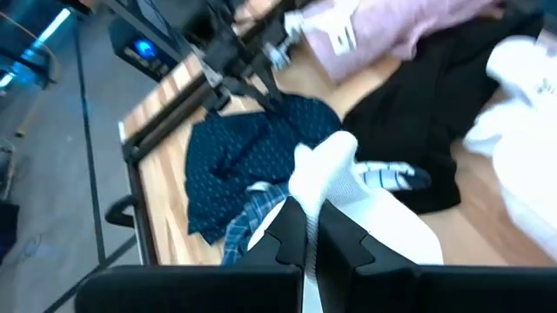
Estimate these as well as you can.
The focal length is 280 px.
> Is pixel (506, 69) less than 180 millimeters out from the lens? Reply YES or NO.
NO.
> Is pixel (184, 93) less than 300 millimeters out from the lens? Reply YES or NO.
NO.
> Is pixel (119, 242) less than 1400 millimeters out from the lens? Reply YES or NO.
NO.
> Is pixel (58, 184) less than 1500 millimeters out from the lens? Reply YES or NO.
NO.
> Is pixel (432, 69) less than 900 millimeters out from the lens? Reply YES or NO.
YES.
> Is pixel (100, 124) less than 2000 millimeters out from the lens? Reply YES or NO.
NO.
